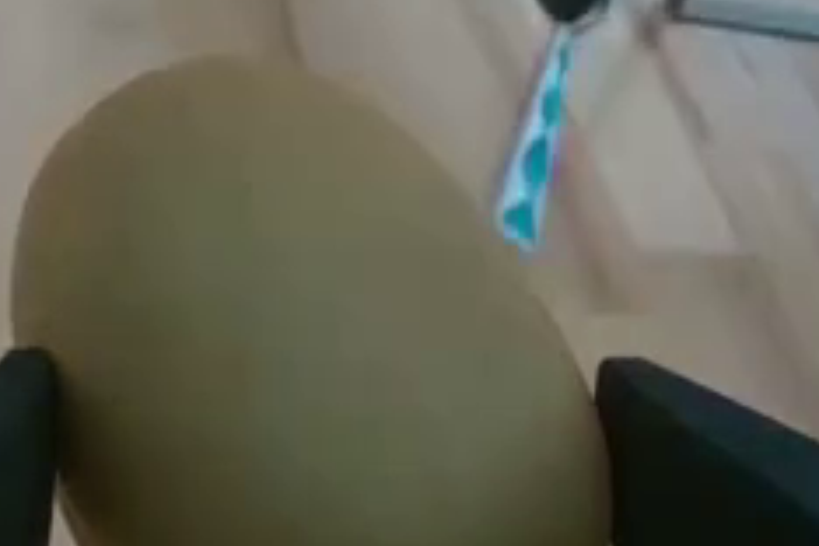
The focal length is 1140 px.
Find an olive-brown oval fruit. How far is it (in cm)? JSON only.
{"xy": [341, 470], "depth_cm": 8.7}
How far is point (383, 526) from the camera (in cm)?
8.6
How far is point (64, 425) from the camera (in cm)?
10.0
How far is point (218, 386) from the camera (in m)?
0.090
